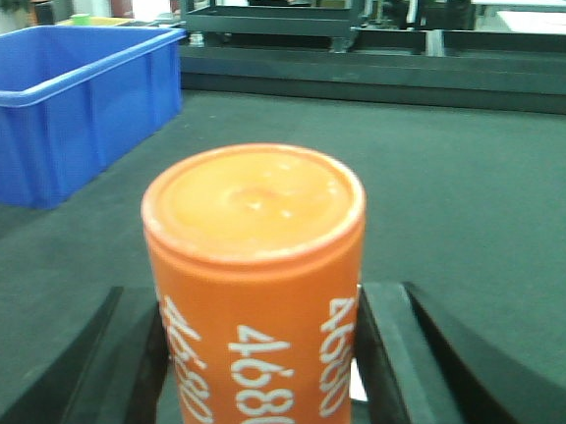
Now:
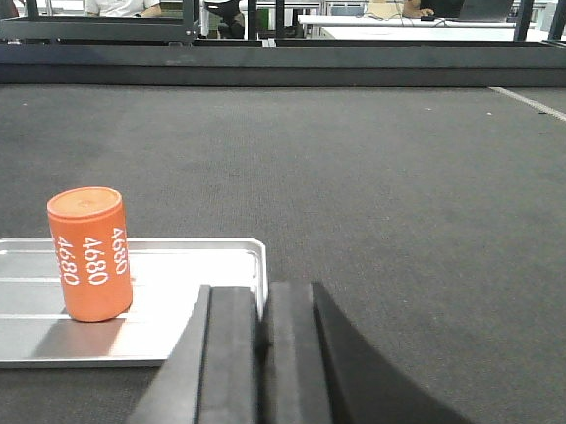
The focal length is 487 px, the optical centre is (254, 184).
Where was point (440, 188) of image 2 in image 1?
out of view
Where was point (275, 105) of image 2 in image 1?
[434, 132]
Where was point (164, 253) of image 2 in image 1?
hidden
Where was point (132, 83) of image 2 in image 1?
[299, 95]
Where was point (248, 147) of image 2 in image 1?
[403, 184]
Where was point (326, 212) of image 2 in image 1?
[473, 272]
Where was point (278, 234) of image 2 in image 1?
[425, 289]
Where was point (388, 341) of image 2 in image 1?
hidden
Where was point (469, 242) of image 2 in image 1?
out of view
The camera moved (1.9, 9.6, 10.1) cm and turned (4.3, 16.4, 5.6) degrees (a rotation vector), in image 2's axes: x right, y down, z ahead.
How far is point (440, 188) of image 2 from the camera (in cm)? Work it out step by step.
Match in image 1: out of view, so can't triangulate
Depth by eye ≈ 53.2 cm
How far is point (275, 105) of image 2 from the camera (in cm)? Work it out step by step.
Match in image 1: (434, 132)
Lens distortion: small
Without the rotation = (434, 132) rotated by (-4.3, -16.4, -5.6) degrees = (283, 161)
Disparity in y = 161 - 105 = 56 px
Pixels from centre = 161 - 184 = -23 px
Depth = (focal length * move down - pixels from centre * move ahead) / disparity = (487 * 9.6 - (-23) * 10.1) / 56 = (4675.2 - (-232.3)) / 56 = 4907.5 / 56 = 87.6 cm
